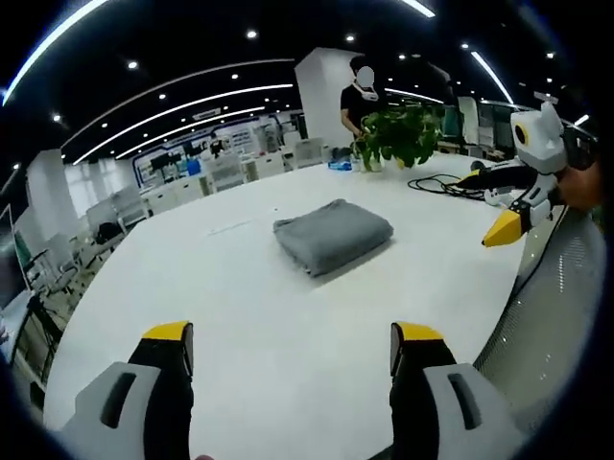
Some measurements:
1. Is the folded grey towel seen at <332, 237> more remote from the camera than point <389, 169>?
Nope.
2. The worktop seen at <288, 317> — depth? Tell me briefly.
The worktop seen at <288, 317> has a depth from the camera of 24.8cm.
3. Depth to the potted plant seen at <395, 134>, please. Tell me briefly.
The potted plant seen at <395, 134> is at a depth of 63.4cm.
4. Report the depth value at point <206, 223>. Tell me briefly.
Point <206, 223> appears at a camera distance of 62.8cm.
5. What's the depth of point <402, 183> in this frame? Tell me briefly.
The depth of point <402, 183> is 68.0cm.
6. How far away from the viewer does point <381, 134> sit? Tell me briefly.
Looking through the camera, point <381, 134> is about 66.7cm away.
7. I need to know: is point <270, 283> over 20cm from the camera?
Yep.
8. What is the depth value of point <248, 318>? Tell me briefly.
Point <248, 318> appears at a camera distance of 25.4cm.
